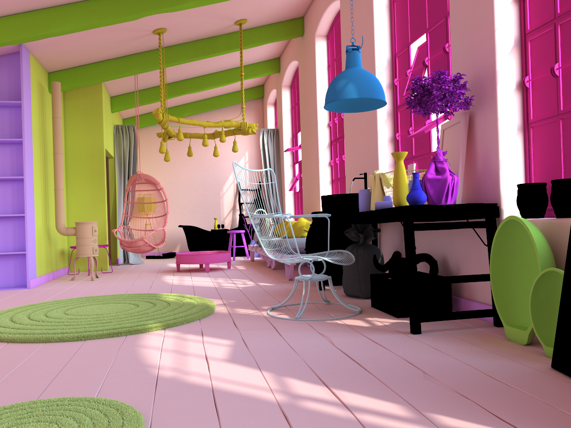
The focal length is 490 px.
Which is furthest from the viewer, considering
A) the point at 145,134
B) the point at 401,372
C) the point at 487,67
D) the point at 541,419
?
the point at 145,134

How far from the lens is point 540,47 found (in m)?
3.20

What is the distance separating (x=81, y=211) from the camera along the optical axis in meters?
8.36

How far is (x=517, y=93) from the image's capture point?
132 inches

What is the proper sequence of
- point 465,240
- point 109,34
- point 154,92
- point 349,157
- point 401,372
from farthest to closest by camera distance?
1. point 154,92
2. point 109,34
3. point 349,157
4. point 465,240
5. point 401,372

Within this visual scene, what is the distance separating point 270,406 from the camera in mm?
1983

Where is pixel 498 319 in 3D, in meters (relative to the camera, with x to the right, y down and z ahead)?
(1.39, 0.65, 3.24)

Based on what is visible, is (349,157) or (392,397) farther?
(349,157)

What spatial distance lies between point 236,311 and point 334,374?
1892 millimetres

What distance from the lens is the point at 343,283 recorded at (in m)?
4.72

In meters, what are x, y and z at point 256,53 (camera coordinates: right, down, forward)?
(-0.56, -3.17, 9.42)

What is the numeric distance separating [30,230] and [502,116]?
5622 mm

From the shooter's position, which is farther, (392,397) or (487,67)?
(487,67)

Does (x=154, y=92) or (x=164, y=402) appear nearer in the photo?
(x=164, y=402)

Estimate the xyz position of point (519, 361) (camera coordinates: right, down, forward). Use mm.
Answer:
(1169, 710, 2466)

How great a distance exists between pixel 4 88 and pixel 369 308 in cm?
542

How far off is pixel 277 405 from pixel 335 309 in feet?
6.97

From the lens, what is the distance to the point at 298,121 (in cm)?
974

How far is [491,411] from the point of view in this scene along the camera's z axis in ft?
6.09

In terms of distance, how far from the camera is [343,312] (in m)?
3.93

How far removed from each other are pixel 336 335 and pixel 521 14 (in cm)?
248

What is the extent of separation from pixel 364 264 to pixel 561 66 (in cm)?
226

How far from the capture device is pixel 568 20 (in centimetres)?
296
